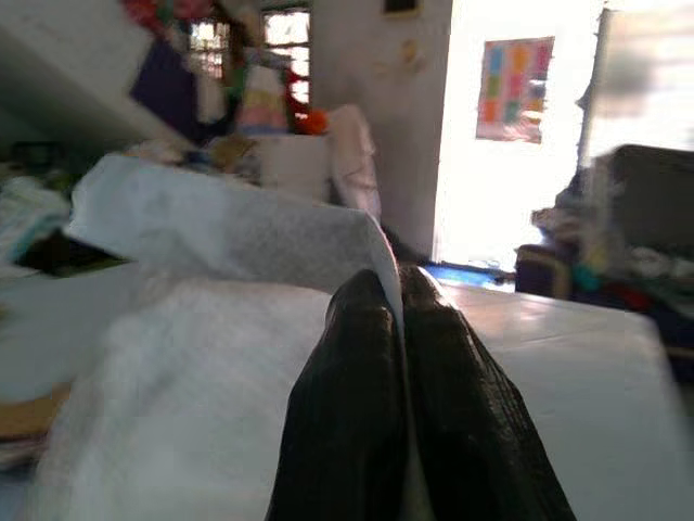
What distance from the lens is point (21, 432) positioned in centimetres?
24.3

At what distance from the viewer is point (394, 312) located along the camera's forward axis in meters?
0.074

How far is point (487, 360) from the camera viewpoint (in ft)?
0.216

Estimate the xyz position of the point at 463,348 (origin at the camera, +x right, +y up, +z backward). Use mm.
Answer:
(18, -14, -65)

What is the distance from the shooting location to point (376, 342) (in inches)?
2.56

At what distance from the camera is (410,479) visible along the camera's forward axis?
6.1 centimetres

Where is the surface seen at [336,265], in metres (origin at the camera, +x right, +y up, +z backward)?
(-0.002, -0.002, -0.097)

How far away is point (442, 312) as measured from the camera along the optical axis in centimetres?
7.2

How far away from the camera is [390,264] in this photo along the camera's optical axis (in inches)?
3.39

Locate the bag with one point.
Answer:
(195, 357)

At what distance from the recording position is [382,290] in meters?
0.080
